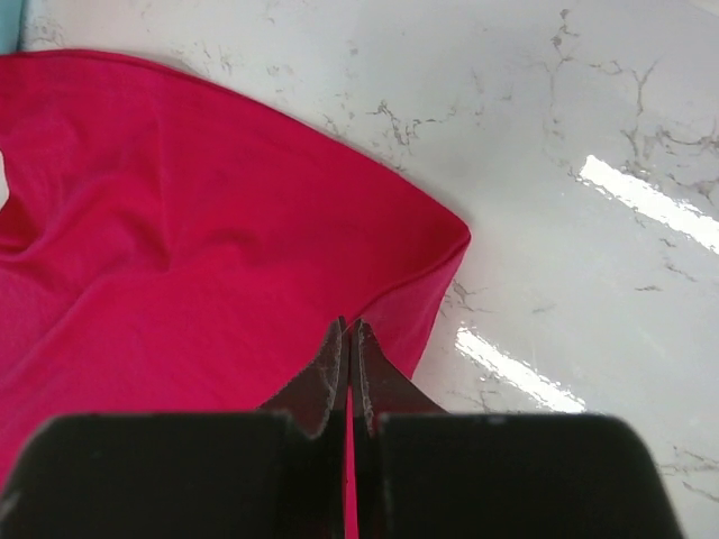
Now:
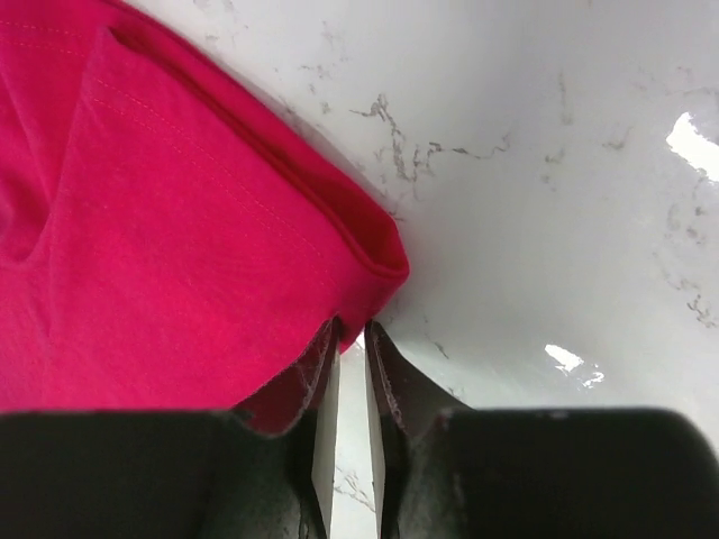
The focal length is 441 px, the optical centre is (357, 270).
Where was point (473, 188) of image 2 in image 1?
[441, 139]
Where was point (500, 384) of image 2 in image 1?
[483, 263]
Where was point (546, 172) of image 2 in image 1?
[477, 120]
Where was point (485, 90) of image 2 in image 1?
[437, 85]
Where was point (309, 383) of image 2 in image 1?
on the gripper
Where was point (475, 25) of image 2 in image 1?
[426, 55]
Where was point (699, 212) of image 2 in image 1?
[556, 121]
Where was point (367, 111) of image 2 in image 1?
[376, 111]
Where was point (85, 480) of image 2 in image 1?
on the gripper
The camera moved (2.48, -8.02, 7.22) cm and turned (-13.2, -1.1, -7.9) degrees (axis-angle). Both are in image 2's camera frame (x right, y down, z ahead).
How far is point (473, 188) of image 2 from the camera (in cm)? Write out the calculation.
Match in image 1: (441, 139)
Lens distortion: small
Without the rotation = (441, 139) rotated by (13.2, 1.1, 7.9) degrees = (485, 33)
Shift in y = 33 - 188 = -155 px
Pixels from centre = 33 - 270 = -237 px
Depth = (focal length * move down - pixels from centre * move ahead) / shift = (441 * (-8.02) - (-237) * 7.22) / (-155) = (-3536.82 - (-1711.14)) / (-155) = -1825.68 / (-155) = 11.8 cm
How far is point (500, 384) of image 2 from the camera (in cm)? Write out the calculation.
Match in image 1: (483, 263)
Lens distortion: small
Without the rotation = (483, 263) rotated by (13.2, 1.1, 7.9) degrees = (503, 178)
Shift in y = 178 - 384 = -206 px
Pixels from centre = 178 - 270 = -92 px
Depth = (focal length * move down - pixels from centre * move ahead) / shift = (441 * (-8.02) - (-92) * 7.22) / (-206) = (-3536.82 - (-664.24)) / (-206) = -2872.58 / (-206) = 13.9 cm
